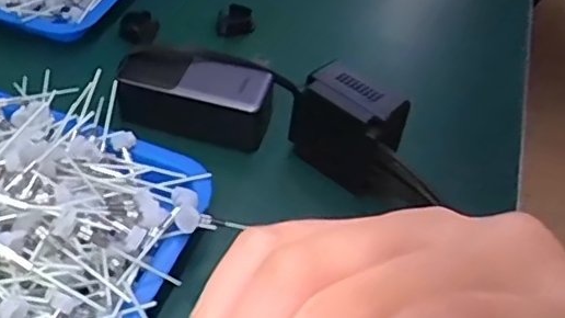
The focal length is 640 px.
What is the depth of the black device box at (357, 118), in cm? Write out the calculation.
Edge pixels: (296, 96), (396, 151)
Physical size ≈ 9.1 cm
Apparent size = sqrt((396 - 296)^2 + (151 - 96)^2) = 114 px
Distance = focal length * physical size / apparent size = 640 * 9.1 / 114 = 51.1 cm
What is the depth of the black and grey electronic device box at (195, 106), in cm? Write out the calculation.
Edge pixels: (117, 79), (271, 111)
Physical size ≈ 13.9 cm
Apparent size = sqrt((271 - 117)^2 + (111 - 79)^2) = 157 px
Distance = focal length * physical size / apparent size = 640 * 13.9 / 157 = 56.7 cm
